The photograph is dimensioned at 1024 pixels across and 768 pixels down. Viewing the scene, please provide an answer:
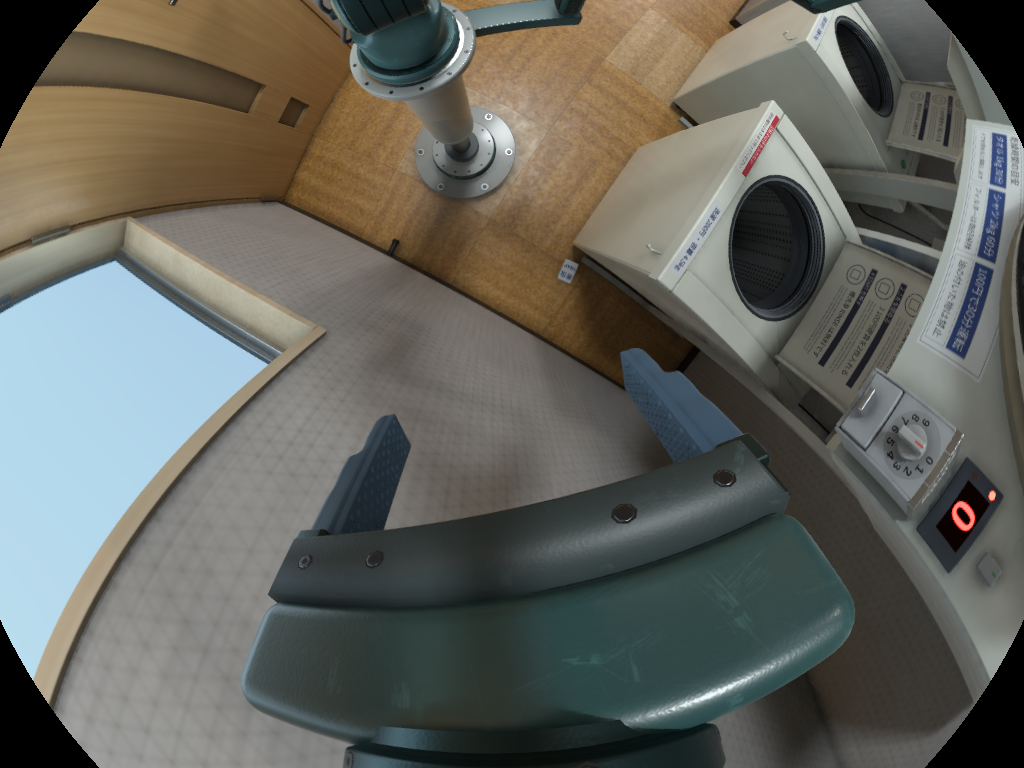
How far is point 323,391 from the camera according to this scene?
1.496 ft

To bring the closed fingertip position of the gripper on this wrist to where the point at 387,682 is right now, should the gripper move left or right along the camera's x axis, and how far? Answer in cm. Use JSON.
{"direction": "left", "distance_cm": 1.8}

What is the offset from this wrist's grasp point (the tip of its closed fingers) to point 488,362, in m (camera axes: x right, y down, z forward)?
(-0.061, -0.065, 0.747)

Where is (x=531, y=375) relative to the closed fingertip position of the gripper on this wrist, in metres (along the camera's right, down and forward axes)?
(0.059, -0.033, 0.849)

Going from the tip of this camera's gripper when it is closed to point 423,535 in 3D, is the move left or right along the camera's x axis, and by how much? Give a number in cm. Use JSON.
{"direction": "left", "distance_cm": 1.7}

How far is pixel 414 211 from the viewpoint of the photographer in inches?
46.62

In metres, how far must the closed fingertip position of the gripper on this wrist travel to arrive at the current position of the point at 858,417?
0.30

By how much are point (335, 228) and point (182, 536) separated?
1288mm

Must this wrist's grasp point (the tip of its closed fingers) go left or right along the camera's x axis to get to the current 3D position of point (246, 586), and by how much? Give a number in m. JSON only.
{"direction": "left", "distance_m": 0.230}

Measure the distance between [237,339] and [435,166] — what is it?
3.120 feet

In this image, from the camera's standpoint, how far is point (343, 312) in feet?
2.21

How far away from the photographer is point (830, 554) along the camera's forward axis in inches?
21.75

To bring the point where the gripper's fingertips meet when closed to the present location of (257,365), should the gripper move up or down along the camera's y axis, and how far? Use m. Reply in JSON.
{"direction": "up", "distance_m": 0.043}

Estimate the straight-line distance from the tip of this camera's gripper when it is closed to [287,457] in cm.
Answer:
32.7

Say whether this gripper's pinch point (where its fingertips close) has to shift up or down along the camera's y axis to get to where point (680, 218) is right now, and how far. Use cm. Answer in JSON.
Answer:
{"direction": "up", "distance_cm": 34.1}

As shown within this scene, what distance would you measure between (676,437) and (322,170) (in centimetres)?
155.7

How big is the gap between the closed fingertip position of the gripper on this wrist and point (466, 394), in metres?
0.55

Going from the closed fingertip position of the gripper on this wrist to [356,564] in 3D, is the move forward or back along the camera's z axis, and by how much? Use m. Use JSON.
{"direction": "back", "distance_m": 0.093}

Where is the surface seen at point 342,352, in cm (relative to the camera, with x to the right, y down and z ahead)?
(-30.6, -5.7, 56.0)

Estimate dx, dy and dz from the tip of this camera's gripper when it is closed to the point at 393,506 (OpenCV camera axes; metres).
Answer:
(-0.142, 0.139, 0.222)
